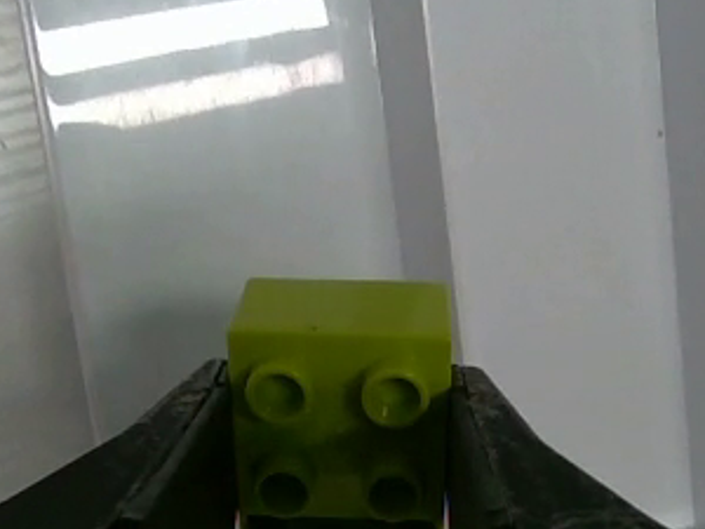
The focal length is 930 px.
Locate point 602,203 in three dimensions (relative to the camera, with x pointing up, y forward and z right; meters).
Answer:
(0.016, 0.246, 0.067)

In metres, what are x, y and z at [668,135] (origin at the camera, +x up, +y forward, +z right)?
(0.035, 0.249, 0.086)

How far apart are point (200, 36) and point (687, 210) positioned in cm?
13.8

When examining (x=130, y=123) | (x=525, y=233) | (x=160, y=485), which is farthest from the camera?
(x=525, y=233)

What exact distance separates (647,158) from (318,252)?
0.312ft

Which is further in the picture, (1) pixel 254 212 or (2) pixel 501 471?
(1) pixel 254 212

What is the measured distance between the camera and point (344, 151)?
22.3cm

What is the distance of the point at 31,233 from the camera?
20.6cm

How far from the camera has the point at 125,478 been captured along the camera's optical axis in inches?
3.73

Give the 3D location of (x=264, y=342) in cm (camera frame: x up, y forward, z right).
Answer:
(-1.1, 13.0, -1.2)

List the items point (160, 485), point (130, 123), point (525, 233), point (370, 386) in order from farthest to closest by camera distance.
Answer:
point (525, 233)
point (130, 123)
point (370, 386)
point (160, 485)

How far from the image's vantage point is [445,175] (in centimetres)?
23.1

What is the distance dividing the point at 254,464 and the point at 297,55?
112 millimetres

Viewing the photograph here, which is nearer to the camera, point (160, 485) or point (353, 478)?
point (160, 485)

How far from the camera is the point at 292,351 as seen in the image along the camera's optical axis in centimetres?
13.0

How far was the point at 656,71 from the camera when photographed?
247mm

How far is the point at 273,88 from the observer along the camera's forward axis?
21.6 centimetres

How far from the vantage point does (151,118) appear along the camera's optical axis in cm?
20.9

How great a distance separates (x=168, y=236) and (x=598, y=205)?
0.11m

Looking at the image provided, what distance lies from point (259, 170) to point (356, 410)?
0.10 meters

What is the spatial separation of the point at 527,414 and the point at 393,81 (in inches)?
3.72

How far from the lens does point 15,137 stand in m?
0.20
